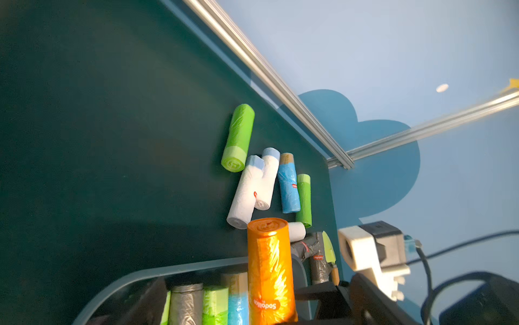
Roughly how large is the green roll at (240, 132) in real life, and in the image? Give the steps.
Real size ≈ 14.0 cm
Edges: (231, 171), (247, 105)
Apparent size = √((247 - 231)² + (171 - 105)²) = 68 px
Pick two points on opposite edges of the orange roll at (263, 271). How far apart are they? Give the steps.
Real size ≈ 3.5 cm
Edges: (248, 272), (292, 270)
Apparent size = √((292 - 248)² + (272 - 270)²) = 44 px
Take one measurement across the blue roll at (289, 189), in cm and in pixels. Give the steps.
Real size ≈ 14.0 cm
Edges: (284, 153), (292, 212)
Apparent size = √((292 - 284)² + (212 - 153)²) = 60 px
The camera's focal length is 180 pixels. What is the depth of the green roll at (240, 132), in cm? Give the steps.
Depth = focal length · real size / apparent size = 180 · 14.0 / 68 = 37.1 cm
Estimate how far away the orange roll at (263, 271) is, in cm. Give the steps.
Depth = focal length · real size / apparent size = 180 · 3.5 / 44 = 14.3 cm
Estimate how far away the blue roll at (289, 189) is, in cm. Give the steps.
Depth = focal length · real size / apparent size = 180 · 14.0 / 60 = 42.0 cm
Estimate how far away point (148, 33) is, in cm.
30.9
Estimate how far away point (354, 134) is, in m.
0.690
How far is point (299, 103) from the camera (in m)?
0.541
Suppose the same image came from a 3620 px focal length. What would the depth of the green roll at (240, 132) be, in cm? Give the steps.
Depth = focal length · real size / apparent size = 3620 · 14.0 / 68 = 745.3 cm
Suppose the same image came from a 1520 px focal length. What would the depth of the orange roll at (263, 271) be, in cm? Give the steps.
Depth = focal length · real size / apparent size = 1520 · 3.5 / 44 = 120.9 cm
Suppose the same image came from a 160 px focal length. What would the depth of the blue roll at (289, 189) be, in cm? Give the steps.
Depth = focal length · real size / apparent size = 160 · 14.0 / 60 = 37.3 cm
